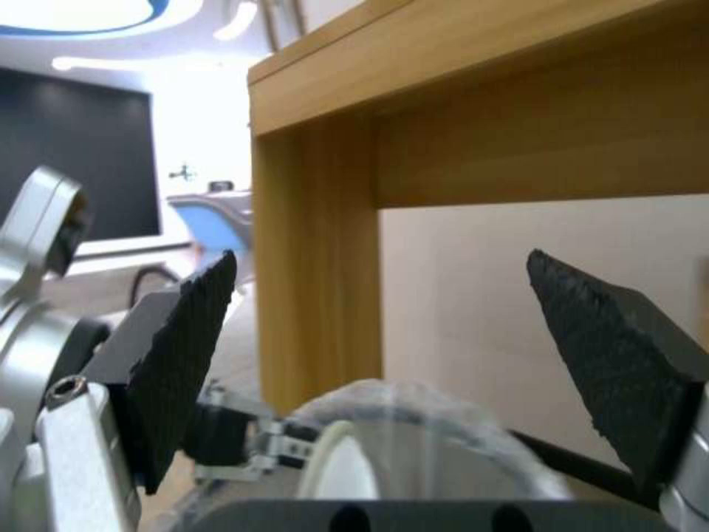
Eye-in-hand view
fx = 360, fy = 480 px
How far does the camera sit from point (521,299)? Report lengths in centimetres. Roughly 93.7 cm.
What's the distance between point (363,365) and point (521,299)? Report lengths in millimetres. Roughly 428 mm.
